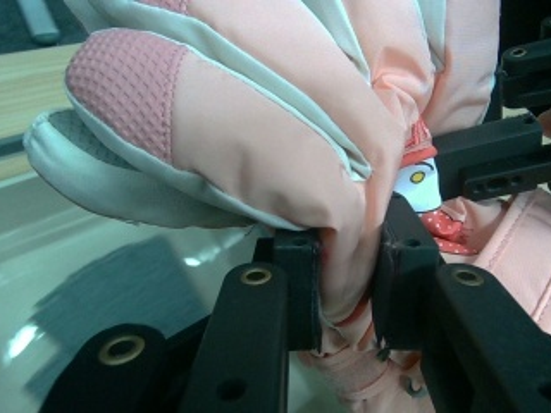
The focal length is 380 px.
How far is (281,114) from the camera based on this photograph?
7.3 centimetres

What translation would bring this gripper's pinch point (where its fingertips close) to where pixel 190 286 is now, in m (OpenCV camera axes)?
(-0.084, 0.054, 0.183)

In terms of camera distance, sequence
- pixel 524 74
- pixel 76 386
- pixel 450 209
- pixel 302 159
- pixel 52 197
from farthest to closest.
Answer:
1. pixel 52 197
2. pixel 524 74
3. pixel 450 209
4. pixel 302 159
5. pixel 76 386

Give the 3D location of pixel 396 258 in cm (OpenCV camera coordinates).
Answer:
(2.4, 1.0, 7.3)

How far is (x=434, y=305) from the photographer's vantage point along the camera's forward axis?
0.221 feet

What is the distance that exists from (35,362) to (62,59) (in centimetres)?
29.2

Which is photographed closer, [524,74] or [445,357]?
[445,357]

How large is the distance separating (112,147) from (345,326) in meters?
0.066

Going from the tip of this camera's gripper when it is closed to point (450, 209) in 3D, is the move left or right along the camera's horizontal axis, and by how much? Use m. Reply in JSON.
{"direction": "right", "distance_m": 0.029}

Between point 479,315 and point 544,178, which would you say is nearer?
point 479,315

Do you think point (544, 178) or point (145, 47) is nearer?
point (145, 47)

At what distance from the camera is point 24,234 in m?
0.291

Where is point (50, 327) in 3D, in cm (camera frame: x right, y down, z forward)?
(-15.1, 8.2, 26.4)

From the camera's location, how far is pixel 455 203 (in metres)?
0.098

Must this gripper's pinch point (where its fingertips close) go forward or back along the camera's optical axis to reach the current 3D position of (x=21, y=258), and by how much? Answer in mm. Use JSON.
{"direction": "forward", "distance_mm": 171}

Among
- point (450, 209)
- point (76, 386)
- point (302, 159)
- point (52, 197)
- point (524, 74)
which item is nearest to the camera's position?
point (76, 386)

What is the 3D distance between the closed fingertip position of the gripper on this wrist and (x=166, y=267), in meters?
0.217

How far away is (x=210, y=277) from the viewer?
0.302 meters

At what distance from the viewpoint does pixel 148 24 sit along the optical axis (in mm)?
70

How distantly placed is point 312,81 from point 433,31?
1.34 inches

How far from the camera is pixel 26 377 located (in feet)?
0.812

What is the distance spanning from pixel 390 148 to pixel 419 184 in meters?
0.019

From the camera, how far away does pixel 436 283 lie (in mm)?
68

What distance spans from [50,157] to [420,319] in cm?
8.1

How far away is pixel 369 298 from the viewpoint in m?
0.090

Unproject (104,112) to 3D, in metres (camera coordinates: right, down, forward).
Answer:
(-0.030, -0.017, 0.068)
